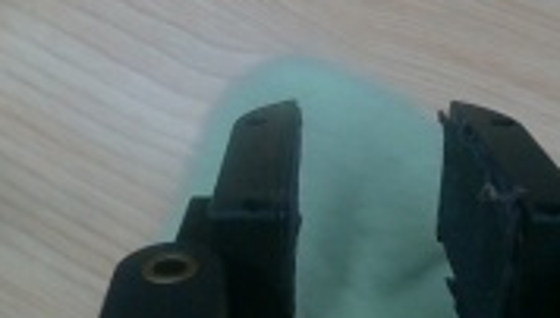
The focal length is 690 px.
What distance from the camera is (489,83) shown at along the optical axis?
191mm

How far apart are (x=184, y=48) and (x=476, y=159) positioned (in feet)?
0.43

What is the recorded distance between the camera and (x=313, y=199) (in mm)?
139

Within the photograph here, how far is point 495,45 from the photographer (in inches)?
7.72

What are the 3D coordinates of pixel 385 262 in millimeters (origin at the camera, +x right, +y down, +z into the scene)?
(21, 20, 136)

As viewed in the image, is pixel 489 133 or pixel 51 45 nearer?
pixel 489 133

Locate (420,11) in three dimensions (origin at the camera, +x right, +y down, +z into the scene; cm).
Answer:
(4.2, -4.5, 20.4)

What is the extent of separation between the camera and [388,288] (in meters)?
0.14

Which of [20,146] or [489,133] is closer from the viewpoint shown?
[489,133]

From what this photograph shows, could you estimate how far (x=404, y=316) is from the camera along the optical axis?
0.14 metres

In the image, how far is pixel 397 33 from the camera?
20.0 cm

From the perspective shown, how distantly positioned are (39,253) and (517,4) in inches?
6.00

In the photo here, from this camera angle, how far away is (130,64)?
201 mm

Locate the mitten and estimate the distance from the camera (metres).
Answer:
(353, 275), 0.136 metres

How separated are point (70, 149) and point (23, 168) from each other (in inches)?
0.52

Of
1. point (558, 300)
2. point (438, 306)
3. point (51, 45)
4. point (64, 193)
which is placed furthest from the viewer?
point (51, 45)

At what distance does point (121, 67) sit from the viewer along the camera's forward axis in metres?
0.20

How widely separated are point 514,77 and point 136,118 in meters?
0.11
